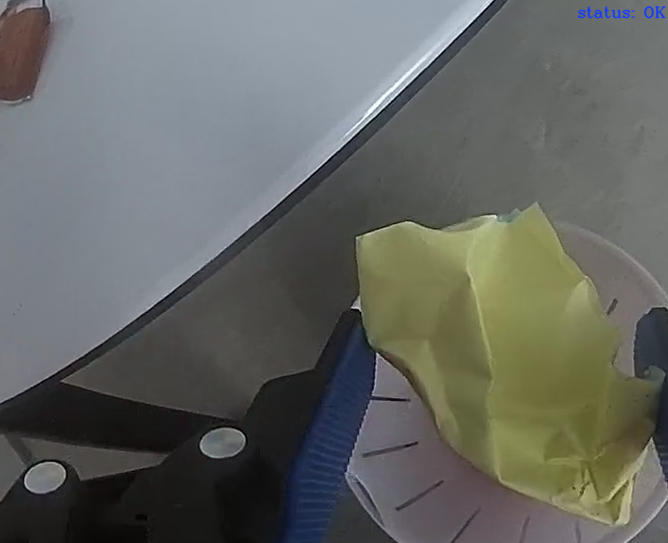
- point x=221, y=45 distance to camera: 26 cm
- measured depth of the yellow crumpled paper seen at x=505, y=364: 10 cm
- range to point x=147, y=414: 74 cm
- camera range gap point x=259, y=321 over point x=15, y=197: 79 cm
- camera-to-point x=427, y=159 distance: 104 cm
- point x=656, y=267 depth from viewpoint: 85 cm
